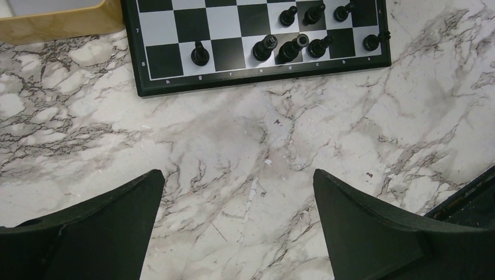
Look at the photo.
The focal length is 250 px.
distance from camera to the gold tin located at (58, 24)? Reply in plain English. As far as I can tell, the gold tin located at (58, 24) is 213 millimeters from the camera.
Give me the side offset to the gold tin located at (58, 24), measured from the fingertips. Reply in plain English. To be in line with the gold tin located at (58, 24), the fingertips should slide 155 millimeters left.
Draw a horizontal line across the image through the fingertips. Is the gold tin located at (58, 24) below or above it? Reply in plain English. In the image, the gold tin located at (58, 24) is above the fingertips.
